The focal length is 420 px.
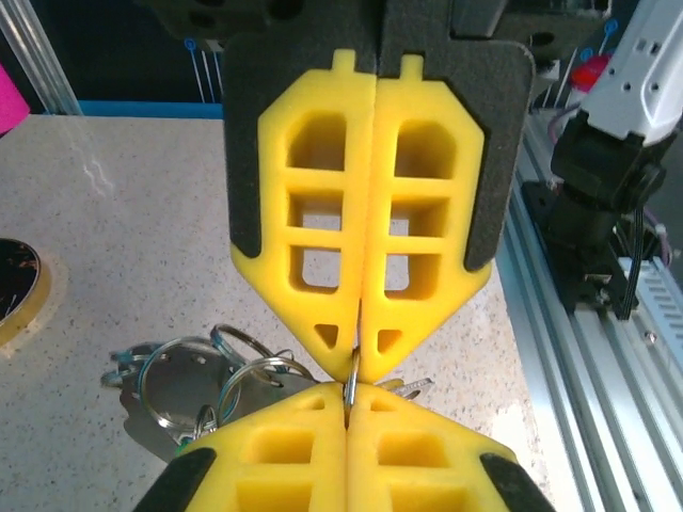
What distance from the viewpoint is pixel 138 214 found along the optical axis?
0.50 meters

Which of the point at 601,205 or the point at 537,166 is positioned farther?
the point at 537,166

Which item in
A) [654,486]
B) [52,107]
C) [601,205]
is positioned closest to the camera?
[654,486]

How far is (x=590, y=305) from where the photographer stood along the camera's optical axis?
39.5cm

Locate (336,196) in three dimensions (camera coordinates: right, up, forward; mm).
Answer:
(-1, 11, 80)

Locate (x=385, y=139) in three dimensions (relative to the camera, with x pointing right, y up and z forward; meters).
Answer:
(0.008, 0.021, 0.074)

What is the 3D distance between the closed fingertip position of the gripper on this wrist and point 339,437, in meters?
0.02

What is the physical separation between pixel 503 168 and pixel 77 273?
475 millimetres

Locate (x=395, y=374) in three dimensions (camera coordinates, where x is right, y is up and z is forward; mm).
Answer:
(46, -101, 352)

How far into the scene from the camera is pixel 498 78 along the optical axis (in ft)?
0.23

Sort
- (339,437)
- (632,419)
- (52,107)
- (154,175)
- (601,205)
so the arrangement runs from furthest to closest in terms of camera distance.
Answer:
1. (52,107)
2. (154,175)
3. (601,205)
4. (632,419)
5. (339,437)

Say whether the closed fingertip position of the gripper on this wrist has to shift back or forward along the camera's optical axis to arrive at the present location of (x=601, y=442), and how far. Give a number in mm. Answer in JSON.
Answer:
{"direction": "forward", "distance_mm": 222}

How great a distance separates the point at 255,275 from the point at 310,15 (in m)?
0.05

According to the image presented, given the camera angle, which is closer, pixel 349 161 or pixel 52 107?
pixel 349 161

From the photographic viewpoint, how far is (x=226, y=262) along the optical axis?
444 millimetres

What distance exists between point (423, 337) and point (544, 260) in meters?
0.41

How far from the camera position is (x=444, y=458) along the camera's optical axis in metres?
0.07

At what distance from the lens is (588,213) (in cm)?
40.3

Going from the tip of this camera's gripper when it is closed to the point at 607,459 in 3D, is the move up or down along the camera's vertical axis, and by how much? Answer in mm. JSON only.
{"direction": "down", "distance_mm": 118}

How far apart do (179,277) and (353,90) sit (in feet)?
1.31

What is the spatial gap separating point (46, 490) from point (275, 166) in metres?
0.35

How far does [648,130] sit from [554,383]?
0.22 metres

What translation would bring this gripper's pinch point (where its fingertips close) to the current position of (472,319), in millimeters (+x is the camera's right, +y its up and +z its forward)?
(122, -26, 298)

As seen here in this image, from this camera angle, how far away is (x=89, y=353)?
36.9 cm

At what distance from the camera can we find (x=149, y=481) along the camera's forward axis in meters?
0.30

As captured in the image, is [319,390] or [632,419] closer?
[319,390]

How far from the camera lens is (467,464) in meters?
0.06
